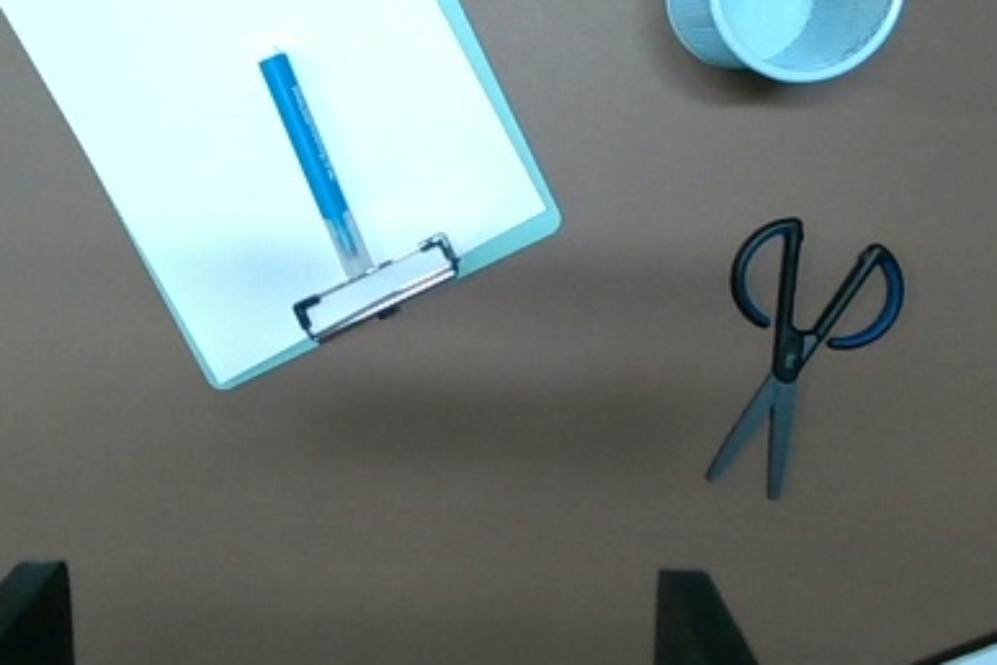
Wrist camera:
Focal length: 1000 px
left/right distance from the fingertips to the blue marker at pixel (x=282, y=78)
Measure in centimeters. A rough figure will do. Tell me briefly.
It's 7 centimetres to the left.

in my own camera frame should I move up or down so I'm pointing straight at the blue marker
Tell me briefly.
I'd say up.

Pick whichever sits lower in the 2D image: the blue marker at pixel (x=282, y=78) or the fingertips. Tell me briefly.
In the 2D image, the fingertips appear lower than the blue marker at pixel (x=282, y=78).

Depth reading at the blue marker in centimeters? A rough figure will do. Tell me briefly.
Looks like 54 centimetres.

